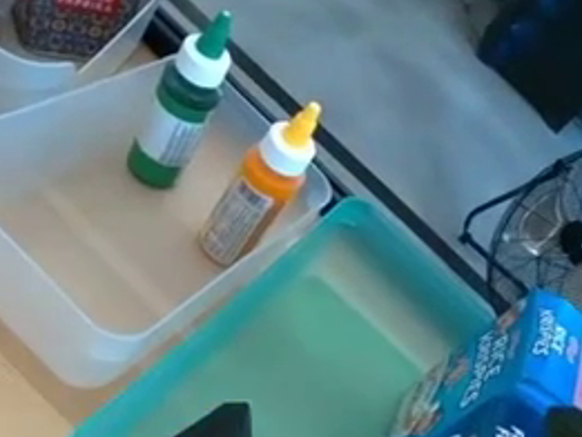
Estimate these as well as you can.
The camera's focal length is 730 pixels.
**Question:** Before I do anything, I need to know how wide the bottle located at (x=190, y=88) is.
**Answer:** About 32 mm.

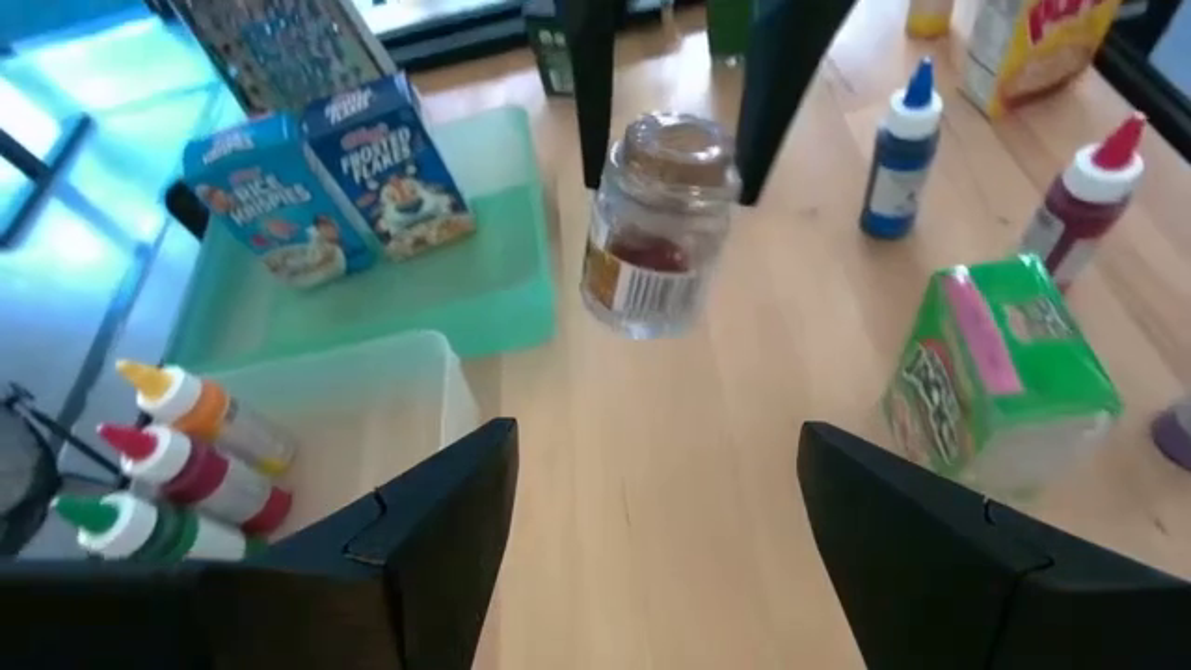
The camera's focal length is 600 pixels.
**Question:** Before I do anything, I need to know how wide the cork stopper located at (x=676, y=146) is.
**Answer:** About 29 mm.

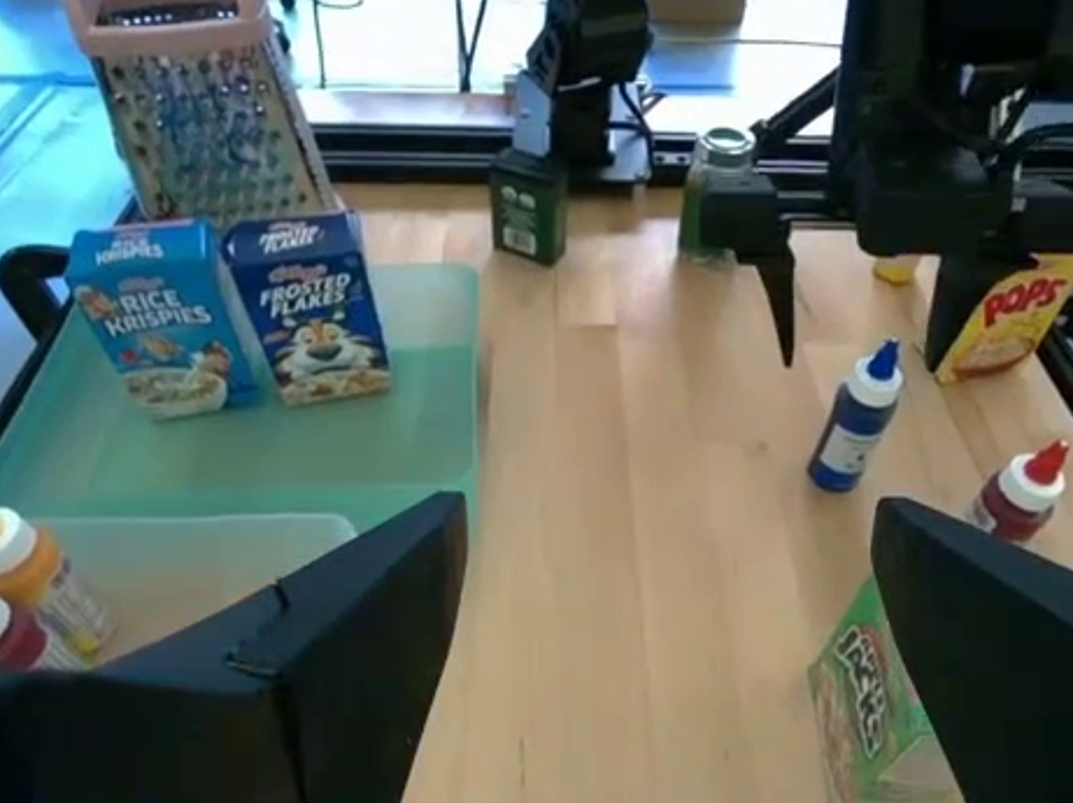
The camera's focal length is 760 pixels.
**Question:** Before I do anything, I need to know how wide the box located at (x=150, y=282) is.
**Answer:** About 80 mm.

